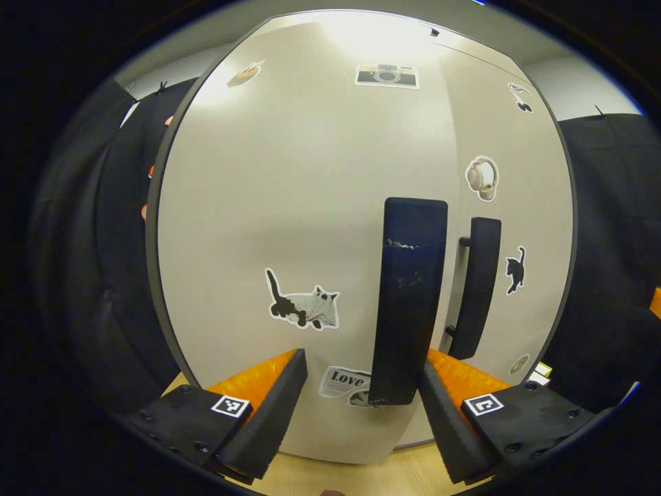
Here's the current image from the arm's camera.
**What's the depth of the spot at pixel (266, 112) in this frame? No need to be exact. Write numbers in words.**
Fourteen centimetres

**Range to the spot at pixel (394, 263)? No need to be exact. Write numbers in words.**
Eleven centimetres

**Under 8 centimetres from the camera, the spot at pixel (193, 163)?**
Nope

**how far is it the spot at pixel (468, 370) to the spot at pixel (447, 176)
No need to be exact. Write numbers in words.**
Fifteen centimetres

**Is the spot at pixel (195, 335) less than 30 centimetres from the camera?**
Yep

**Is the spot at pixel (447, 176) more than 9 centimetres from where the picture was taken?**
Yep

**Distance from the spot at pixel (195, 335) to the spot at pixel (266, 112)? No need to be exact. Write numbers in words.**
Twenty-three centimetres

